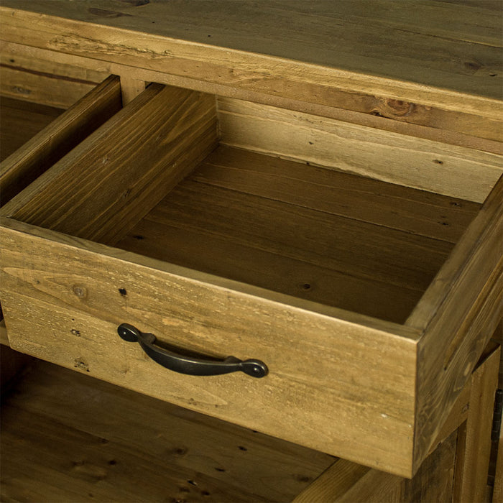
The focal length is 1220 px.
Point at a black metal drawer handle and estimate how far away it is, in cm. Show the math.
Pixel: (189, 361)
Edge pixels: (117, 332), (265, 375)
Span in the image = √((265 - 117)² + (375 - 332)²) = 154 px
Actual span ≈ 12.5 cm
Depth = focal length · actual span / span in the image = 1220 · 12.5 / 154 = 99.0 cm
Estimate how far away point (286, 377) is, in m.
0.970
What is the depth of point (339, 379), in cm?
94.4
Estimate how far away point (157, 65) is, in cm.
113.6
